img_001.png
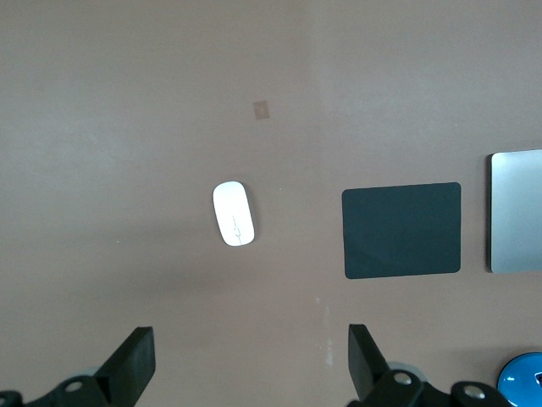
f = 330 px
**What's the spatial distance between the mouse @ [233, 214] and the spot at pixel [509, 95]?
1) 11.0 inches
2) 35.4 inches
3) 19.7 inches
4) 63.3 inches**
3

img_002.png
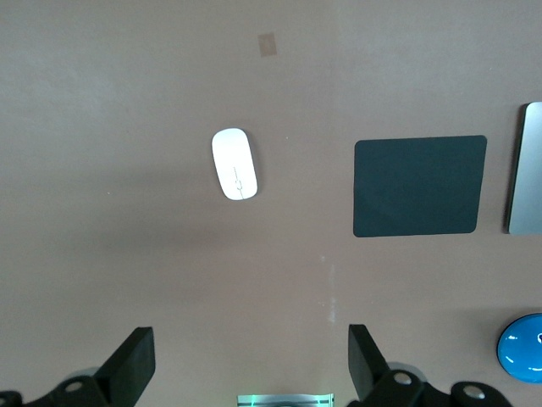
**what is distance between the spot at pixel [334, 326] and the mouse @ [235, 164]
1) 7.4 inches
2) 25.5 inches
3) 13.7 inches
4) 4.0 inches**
3

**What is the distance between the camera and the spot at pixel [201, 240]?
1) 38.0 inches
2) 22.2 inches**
2

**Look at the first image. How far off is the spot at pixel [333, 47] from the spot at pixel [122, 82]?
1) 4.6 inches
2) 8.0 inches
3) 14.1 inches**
3

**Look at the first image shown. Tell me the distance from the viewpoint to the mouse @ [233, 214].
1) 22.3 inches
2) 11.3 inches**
1

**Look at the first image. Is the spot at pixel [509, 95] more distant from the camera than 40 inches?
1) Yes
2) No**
2

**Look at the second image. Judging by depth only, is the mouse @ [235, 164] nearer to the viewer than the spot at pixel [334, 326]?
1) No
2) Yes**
2

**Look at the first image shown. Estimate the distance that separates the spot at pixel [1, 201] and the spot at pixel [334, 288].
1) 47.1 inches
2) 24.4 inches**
2

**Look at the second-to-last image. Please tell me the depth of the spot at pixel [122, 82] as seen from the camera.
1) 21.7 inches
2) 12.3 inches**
1

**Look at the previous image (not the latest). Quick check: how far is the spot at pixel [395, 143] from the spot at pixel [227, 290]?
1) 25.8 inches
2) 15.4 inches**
2

